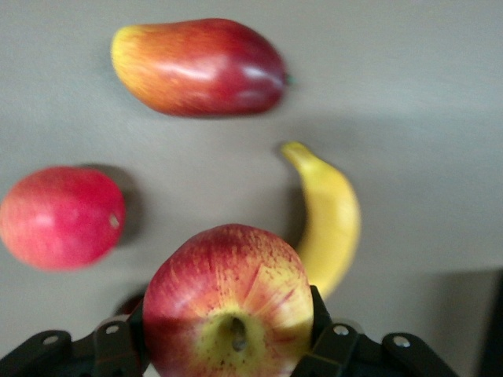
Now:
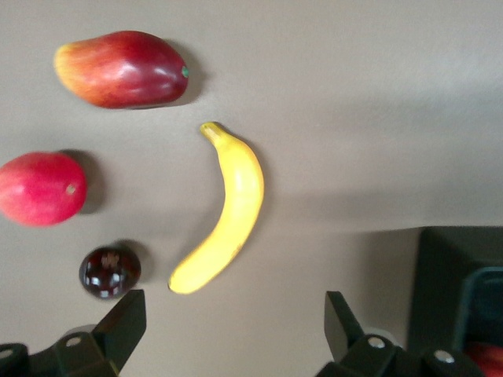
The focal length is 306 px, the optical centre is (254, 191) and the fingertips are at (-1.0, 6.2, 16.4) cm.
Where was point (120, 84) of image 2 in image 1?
[215, 86]
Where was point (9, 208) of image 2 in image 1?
[26, 243]
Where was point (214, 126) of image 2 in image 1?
[301, 147]
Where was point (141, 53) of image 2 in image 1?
[246, 49]
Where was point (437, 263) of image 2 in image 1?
out of view
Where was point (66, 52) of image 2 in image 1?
[136, 36]
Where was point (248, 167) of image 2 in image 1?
[348, 199]
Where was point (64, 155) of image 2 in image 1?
[100, 173]
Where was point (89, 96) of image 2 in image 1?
[161, 97]
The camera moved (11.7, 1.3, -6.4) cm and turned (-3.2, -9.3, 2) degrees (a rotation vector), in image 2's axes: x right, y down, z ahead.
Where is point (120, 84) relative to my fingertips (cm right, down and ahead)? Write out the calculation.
Match in image 1: (215, 86)
Lens distortion: small
Corrected for the turn = (215, 86) rotated by (3.2, 9.3, -2) degrees = (261, 68)
Disparity in x = 261 − 120 = 141 px
Pixels from centre = 261 − 254 = 7 px
Depth = (focal length × move right − pixels from centre × move ahead) / disparity = (306 × 11.7 − 7 × (-6.4)) / 141 = (3580.2 − (-44.8)) / 141 = 3625 / 141 = 25.7 cm
Right of the camera = (x − centre x) × depth / focal length = (120 − 254) × 25.7 / 306 = -11.3 cm
Down from the camera = (y − centre y) × depth / focal length = (84 − 191) × 25.7 / 306 = -9.0 cm
From the fingertips = (right, down, depth) − fingertips = (-11.3, -9.0, 25.7) − (-1.0, 6.2, 16.4) = (-10.3, -15.2, 9.3) cm
If I closed now, would that point be between the fingertips? no
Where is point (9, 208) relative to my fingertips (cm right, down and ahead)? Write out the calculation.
Match in image 1: (26, 243)
Lens distortion: small
Corrected for the turn = (26, 243) rotated by (3.2, 9.3, -2) degrees = (98, 228)
Disparity in x = 98 − 9 = 89 px
Pixels from centre = 98 − 254 = -156 px
Depth = (focal length × move right − pixels from centre × move ahead) / disparity = (306 × 11.7 − (-156) × (-6.4)) / 89 = (3580.2 − 998.4) / 89 = 2581.8 / 89 = 29.0 cm
Right of the camera ≈ -23.5 cm
Down from the camera ≈ 1.6 cm
From the fingertips = (right, down, depth) − fingertips = (-23.5, 1.6, 29.0) − (-1.0, 6.2, 16.4) = (-22.5, -4.6, 12.6) cm
If I closed now, would that point be between the fingertips? no
